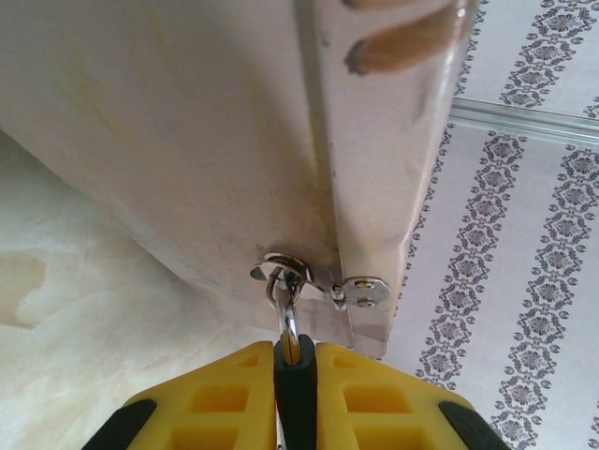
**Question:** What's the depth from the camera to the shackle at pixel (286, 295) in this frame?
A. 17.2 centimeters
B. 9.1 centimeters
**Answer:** B

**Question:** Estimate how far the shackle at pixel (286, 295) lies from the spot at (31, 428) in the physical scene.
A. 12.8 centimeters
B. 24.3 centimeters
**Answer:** A

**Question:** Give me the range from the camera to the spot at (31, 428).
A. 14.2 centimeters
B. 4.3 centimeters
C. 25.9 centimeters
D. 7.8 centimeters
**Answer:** A

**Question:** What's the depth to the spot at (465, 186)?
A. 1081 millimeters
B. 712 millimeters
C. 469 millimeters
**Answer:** B

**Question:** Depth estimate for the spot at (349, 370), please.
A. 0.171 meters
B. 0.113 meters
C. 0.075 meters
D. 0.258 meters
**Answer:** C

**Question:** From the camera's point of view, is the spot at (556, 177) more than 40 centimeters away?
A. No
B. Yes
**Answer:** B

